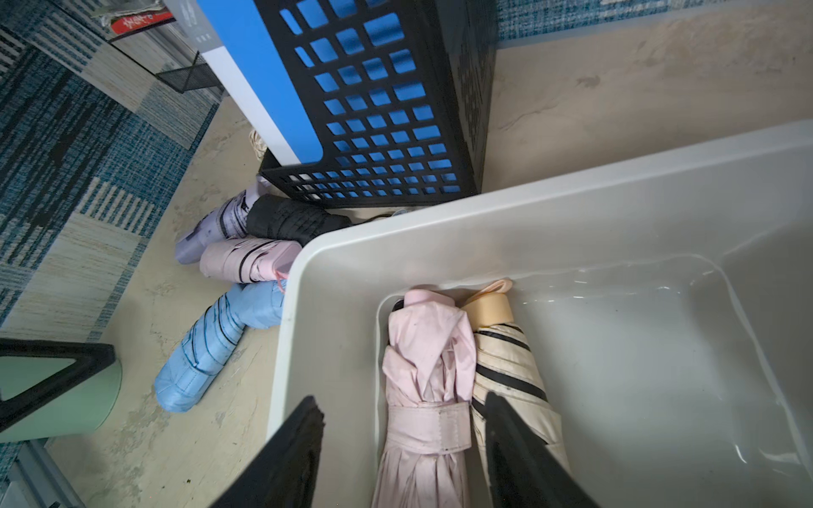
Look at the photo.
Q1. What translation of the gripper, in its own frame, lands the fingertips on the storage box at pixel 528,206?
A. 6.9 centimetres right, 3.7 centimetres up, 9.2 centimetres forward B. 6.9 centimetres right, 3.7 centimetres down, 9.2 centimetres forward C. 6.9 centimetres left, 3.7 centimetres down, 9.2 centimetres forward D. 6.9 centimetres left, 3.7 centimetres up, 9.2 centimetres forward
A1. A

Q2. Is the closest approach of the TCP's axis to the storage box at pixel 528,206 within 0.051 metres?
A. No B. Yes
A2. A

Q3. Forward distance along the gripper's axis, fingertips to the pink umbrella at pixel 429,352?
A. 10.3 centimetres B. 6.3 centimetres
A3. A

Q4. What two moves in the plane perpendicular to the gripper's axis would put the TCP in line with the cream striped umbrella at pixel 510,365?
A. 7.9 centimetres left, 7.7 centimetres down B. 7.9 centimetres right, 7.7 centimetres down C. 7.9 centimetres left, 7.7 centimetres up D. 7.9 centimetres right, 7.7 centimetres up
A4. B

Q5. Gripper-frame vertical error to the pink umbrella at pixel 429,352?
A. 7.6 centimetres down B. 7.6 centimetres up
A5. A

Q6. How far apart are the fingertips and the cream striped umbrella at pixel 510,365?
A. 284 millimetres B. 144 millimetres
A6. B

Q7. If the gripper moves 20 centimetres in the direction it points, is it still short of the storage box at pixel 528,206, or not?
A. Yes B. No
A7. B

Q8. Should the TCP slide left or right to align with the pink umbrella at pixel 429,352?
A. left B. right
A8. B

